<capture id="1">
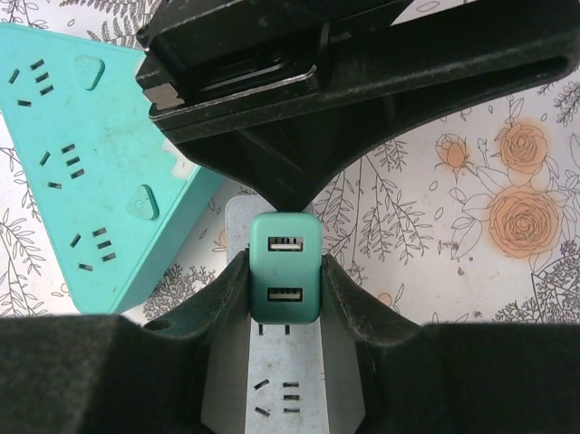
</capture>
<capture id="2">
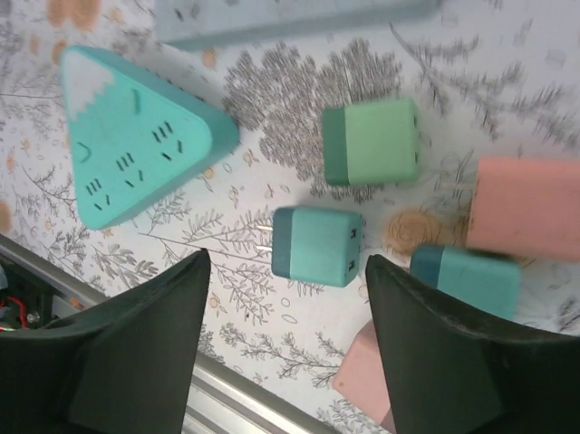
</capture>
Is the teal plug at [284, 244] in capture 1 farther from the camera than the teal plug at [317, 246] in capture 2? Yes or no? No
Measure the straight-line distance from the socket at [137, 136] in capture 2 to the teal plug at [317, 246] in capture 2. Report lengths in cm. 14.5 centimetres
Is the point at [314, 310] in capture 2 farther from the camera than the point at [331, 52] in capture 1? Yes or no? Yes
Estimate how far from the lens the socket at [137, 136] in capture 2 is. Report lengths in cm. 23.8 centimetres
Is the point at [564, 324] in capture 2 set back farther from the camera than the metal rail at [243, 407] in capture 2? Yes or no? No
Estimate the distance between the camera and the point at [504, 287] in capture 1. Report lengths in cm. 19.8 centimetres
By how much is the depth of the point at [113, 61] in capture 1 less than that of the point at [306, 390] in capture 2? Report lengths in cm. 7.7 centimetres
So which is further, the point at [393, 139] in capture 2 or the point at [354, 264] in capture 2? The point at [354, 264] in capture 2
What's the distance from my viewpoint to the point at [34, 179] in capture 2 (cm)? 37.1 centimetres
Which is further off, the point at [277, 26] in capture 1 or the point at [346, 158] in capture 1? The point at [346, 158] in capture 1
